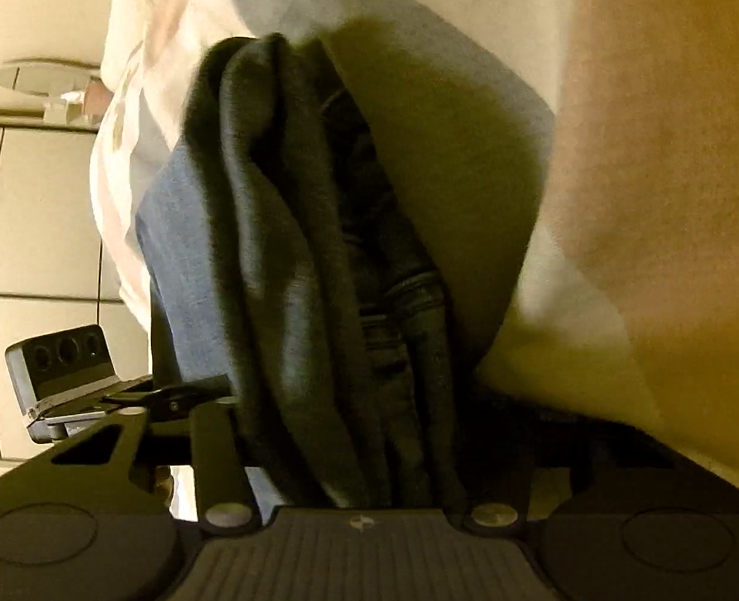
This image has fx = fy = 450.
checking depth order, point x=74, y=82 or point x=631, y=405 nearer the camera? point x=631, y=405
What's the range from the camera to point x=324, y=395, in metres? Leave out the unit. 0.090
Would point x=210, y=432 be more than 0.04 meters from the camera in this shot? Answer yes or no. yes
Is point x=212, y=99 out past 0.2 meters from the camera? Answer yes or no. no
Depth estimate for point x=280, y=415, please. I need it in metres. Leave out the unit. 0.092
